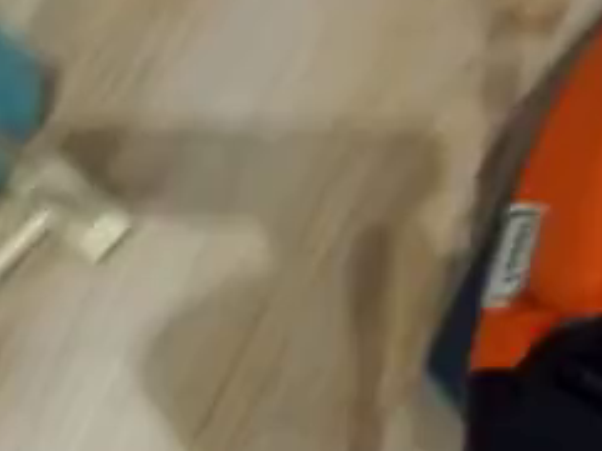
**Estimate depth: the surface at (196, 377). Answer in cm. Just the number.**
34.2

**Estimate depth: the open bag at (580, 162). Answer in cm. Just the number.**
29.5

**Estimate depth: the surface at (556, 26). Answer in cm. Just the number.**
36.4

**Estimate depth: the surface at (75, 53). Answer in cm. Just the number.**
35.3

